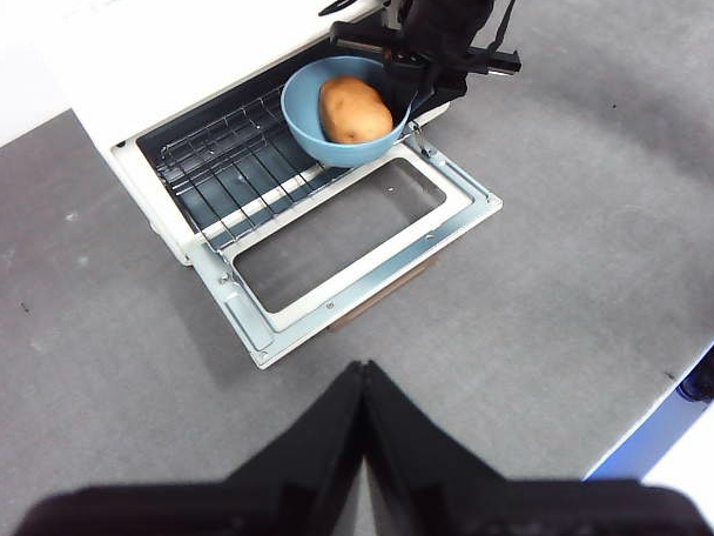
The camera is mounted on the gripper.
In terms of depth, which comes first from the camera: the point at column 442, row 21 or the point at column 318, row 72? point at column 442, row 21
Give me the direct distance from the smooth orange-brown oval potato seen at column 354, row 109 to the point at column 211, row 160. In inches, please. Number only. 7.7
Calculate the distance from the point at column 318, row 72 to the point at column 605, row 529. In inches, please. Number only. 21.6
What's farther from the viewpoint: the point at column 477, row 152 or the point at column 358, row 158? point at column 477, row 152
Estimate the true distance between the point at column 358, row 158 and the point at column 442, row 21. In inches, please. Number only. 5.8
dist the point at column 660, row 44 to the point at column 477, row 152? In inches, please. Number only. 12.0
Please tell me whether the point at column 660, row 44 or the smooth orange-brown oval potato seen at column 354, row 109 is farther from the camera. point at column 660, row 44
